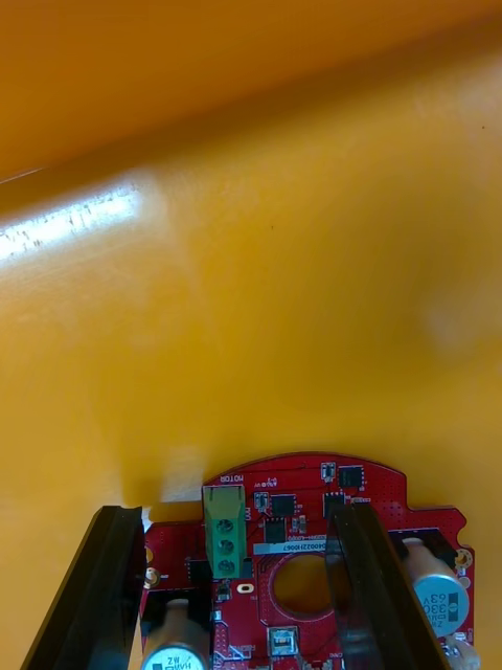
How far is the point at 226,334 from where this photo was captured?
10.0 centimetres

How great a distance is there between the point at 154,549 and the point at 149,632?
1.9cm

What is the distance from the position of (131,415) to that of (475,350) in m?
0.09

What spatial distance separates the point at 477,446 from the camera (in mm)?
109

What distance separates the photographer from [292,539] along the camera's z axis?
0.356ft

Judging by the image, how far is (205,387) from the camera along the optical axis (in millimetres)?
103

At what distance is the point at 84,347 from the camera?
0.10 meters

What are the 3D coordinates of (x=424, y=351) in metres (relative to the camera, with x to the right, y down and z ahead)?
(0.046, 0.007, 0.102)

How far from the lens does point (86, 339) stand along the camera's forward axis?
9.9cm

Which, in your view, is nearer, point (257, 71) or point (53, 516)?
point (257, 71)

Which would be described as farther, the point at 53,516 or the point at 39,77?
the point at 53,516

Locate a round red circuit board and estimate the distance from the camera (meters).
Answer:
(302, 523), 0.107 meters

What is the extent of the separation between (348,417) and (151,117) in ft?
0.28

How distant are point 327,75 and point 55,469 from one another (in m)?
0.12

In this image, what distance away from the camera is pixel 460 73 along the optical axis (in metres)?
0.09

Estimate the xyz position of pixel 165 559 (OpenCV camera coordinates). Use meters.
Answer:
(-0.020, 0.062, 0.108)

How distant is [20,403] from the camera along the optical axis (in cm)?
10.3
